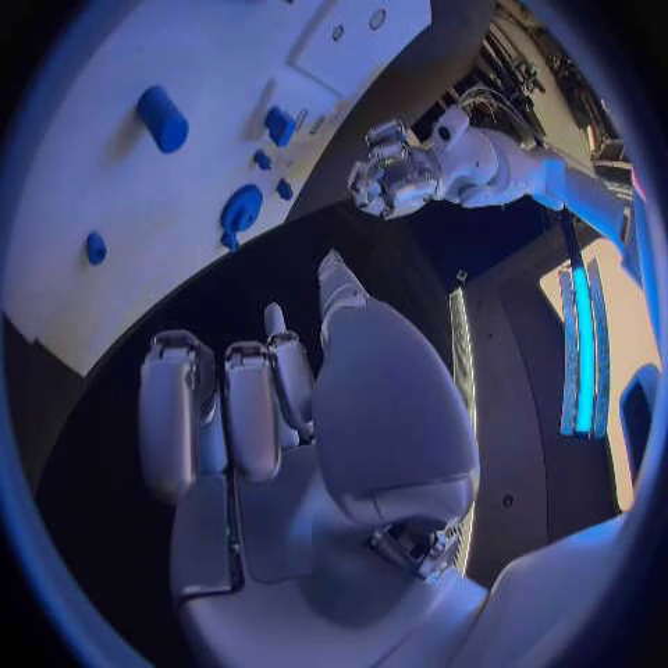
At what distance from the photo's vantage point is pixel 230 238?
0.220 m

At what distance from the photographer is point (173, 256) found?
15.9 centimetres

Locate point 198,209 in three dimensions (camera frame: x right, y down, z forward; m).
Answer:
(-0.133, -0.100, 0.147)

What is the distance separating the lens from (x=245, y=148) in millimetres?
139

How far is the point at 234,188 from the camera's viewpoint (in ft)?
0.573

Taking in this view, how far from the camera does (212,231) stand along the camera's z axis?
197 millimetres

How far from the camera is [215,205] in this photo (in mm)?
166

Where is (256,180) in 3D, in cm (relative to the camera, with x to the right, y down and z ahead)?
(-9.2, -15.5, 19.7)

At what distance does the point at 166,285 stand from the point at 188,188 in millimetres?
117

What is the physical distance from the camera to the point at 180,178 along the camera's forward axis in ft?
0.326

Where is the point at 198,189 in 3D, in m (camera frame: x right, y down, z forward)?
(-0.120, -0.105, 0.127)

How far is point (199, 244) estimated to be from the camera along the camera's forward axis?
19.1 centimetres

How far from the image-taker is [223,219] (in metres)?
0.193

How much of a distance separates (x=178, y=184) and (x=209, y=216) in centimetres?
7.2
